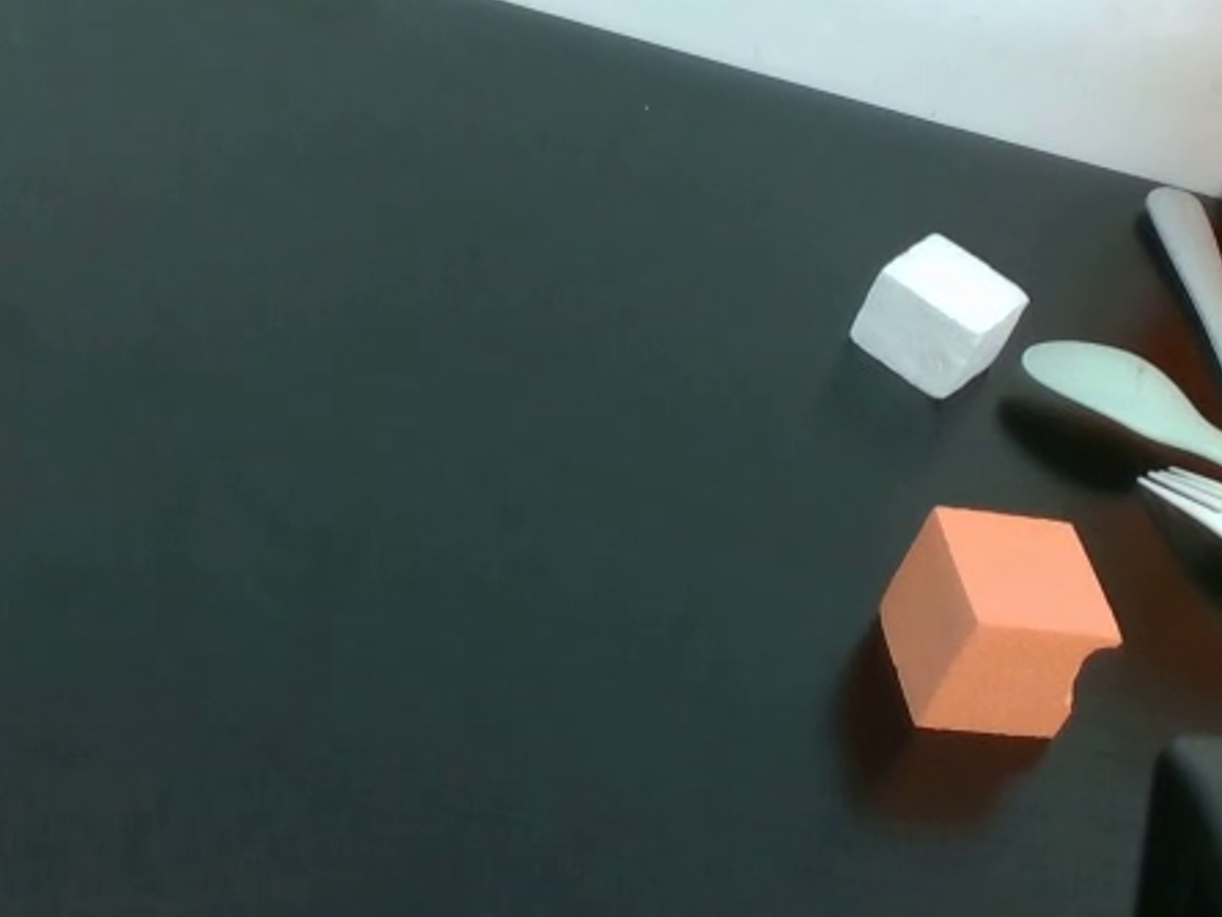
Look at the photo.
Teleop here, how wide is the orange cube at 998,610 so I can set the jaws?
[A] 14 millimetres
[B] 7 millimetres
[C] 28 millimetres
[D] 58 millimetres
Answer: [D] 58 millimetres
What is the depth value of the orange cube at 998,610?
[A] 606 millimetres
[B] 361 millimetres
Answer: [B] 361 millimetres
